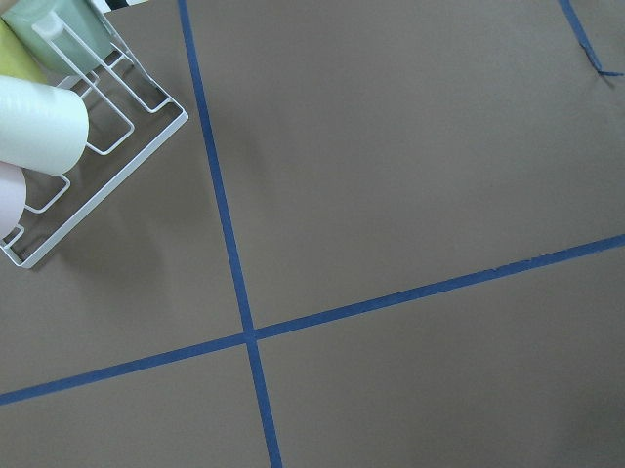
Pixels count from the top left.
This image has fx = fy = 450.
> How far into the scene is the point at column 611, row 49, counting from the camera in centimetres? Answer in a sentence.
The camera sees the point at column 611, row 49 at a depth of 46.1 centimeters.
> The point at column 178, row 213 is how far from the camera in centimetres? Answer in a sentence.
The point at column 178, row 213 has a depth from the camera of 45.7 centimeters.
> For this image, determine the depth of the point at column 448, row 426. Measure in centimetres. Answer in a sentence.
By my estimate, the point at column 448, row 426 is 39.2 centimeters from the camera.
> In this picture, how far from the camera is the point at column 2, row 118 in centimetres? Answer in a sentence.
The point at column 2, row 118 is at a depth of 33.3 centimeters.
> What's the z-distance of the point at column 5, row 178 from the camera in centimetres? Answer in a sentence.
The image puts the point at column 5, row 178 at a depth of 36.2 centimeters.
